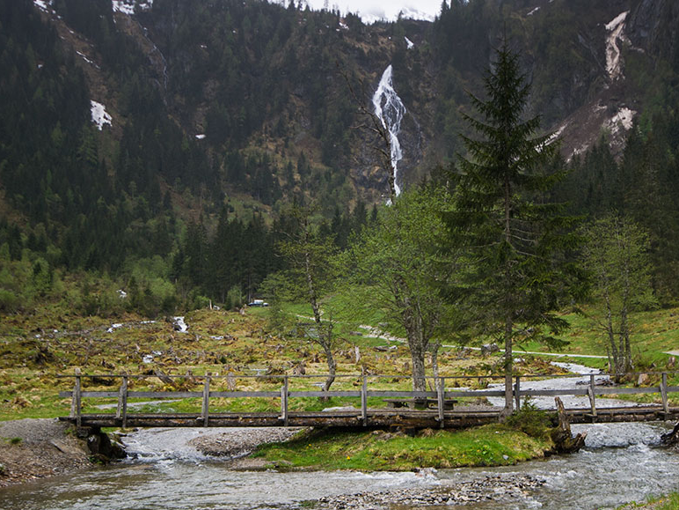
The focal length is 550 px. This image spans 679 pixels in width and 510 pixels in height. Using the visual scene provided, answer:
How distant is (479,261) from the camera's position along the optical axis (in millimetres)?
26169

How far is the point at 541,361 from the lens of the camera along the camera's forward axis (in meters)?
58.0

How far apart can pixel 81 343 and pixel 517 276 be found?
6446cm

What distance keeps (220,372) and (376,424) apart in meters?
30.5

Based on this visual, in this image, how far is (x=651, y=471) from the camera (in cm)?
1961

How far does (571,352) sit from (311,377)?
161 feet

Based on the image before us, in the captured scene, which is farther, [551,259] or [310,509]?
[551,259]

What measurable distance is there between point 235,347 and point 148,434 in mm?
42175

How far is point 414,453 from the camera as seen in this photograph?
23319 millimetres

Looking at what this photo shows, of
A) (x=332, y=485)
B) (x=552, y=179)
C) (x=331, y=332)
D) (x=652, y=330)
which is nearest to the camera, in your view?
(x=332, y=485)

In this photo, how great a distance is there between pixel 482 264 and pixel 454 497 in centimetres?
1219

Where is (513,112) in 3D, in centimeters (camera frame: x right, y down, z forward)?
(836, -681, 2586)

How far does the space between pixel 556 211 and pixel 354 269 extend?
1513 cm

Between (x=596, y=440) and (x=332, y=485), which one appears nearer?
(x=332, y=485)

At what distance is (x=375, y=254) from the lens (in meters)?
32.3

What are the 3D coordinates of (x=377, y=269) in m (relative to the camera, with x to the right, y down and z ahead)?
(2.31, 0.89, 31.99)

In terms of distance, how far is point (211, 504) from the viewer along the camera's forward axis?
18.3 metres

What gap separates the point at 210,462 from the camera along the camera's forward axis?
1043 inches

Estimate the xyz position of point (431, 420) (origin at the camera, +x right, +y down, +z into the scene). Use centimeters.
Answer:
(449, 802, 2621)

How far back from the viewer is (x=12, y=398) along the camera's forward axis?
3829 cm

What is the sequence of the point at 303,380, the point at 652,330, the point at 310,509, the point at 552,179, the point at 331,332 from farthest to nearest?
the point at 652,330, the point at 303,380, the point at 331,332, the point at 552,179, the point at 310,509

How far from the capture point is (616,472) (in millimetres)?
19811

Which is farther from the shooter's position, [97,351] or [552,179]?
[97,351]
